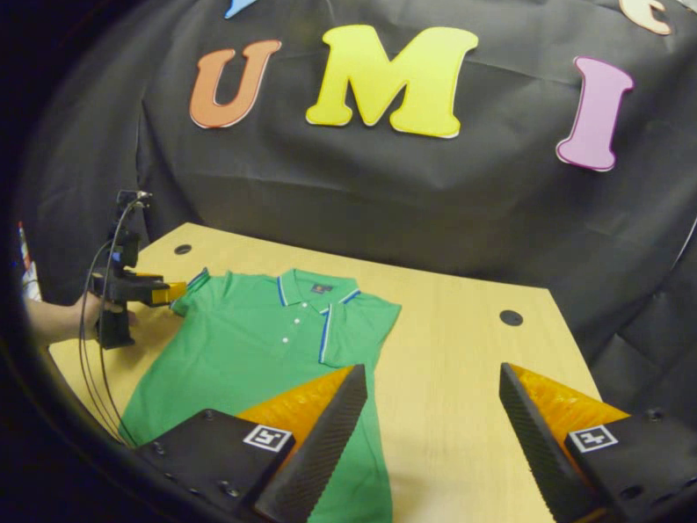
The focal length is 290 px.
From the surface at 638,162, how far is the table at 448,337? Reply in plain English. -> About 62.7 cm, straight-line.
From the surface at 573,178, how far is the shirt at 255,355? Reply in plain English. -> About 73.9 cm, straight-line.
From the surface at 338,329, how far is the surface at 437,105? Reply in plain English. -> About 53.2 cm, straight-line.
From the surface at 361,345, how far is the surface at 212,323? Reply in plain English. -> About 28.9 cm, straight-line.
